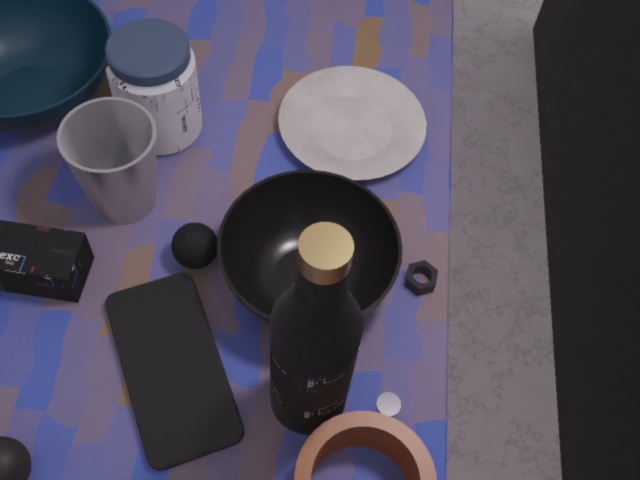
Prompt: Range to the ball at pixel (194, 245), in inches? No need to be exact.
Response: 25

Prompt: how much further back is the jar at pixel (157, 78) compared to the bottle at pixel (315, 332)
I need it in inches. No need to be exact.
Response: 7

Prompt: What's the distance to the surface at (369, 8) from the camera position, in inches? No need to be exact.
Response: 33

